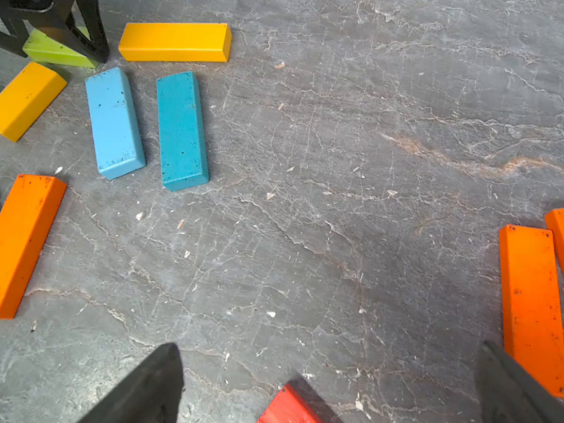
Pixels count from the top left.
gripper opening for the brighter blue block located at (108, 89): 34 millimeters
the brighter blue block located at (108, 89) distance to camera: 281 millimeters
